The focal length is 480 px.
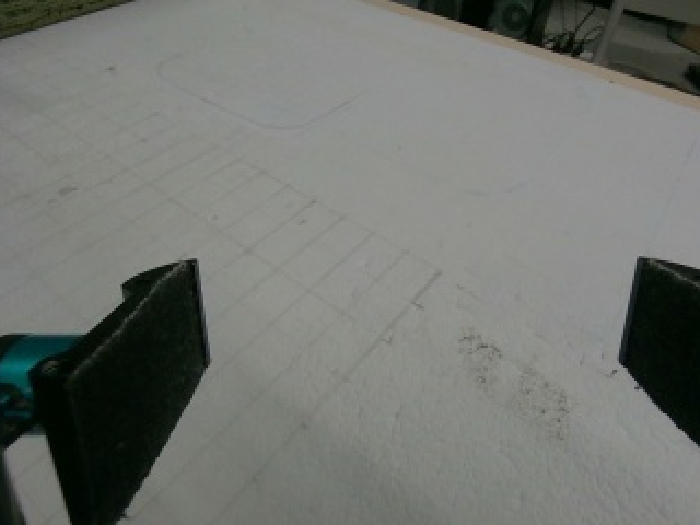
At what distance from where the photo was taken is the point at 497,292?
214 millimetres

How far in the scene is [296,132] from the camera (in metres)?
0.300

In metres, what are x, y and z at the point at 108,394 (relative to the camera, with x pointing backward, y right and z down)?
(-0.067, -0.034, 0.018)

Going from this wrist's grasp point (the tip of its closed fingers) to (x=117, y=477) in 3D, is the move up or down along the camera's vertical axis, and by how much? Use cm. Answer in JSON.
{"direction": "down", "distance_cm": 2.4}

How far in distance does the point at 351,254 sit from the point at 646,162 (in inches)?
7.97

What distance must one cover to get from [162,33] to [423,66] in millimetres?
218

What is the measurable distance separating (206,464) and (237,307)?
66 mm

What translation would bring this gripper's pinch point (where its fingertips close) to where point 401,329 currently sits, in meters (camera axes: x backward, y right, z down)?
(-0.087, 0.010, 0.022)

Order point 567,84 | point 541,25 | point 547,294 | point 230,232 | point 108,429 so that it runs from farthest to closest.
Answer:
point 541,25
point 567,84
point 230,232
point 547,294
point 108,429

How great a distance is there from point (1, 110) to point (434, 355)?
314 millimetres

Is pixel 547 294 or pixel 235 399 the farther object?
pixel 547 294

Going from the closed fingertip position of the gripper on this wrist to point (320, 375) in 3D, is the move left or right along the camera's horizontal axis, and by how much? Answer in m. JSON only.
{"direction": "left", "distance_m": 0.023}

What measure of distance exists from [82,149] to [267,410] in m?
0.205

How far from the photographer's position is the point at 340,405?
0.175 m

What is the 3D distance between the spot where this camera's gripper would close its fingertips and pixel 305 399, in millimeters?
83

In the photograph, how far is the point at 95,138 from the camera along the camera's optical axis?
0.289 meters

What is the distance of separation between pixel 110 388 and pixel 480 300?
0.559ft

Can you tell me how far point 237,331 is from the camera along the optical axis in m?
0.196

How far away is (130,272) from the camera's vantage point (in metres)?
0.216

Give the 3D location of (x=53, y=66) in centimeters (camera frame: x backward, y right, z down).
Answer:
(-35.3, -21.8, -14.4)

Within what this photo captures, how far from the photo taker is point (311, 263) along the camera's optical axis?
223 mm

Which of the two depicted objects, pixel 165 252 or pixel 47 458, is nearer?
pixel 47 458

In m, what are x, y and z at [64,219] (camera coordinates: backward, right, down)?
(-0.239, -0.142, -0.021)

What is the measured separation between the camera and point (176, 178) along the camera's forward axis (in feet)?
0.868

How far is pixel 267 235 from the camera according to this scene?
235 mm

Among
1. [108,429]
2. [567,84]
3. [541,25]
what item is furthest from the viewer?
[541,25]

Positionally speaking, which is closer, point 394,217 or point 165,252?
point 165,252
